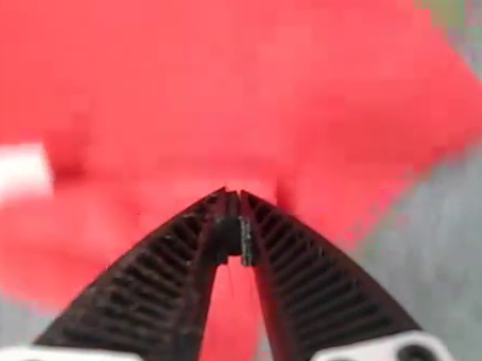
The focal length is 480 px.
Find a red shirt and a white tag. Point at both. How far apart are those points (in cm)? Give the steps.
Red shirt: at (203, 29), depth ≈ 16.1 cm
White tag: at (18, 173), depth ≈ 17.0 cm
Offset across the image ≈ 8.2 cm
Depth offset = 17.0 - 16.1 = 0.9 cm
Distance = √(offset across the image² + depth offset²) = √(8.2² + 0.9²) = 8.2 cm
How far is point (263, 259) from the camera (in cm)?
10.6
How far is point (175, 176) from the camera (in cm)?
17.6
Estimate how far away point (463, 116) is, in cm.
17.8
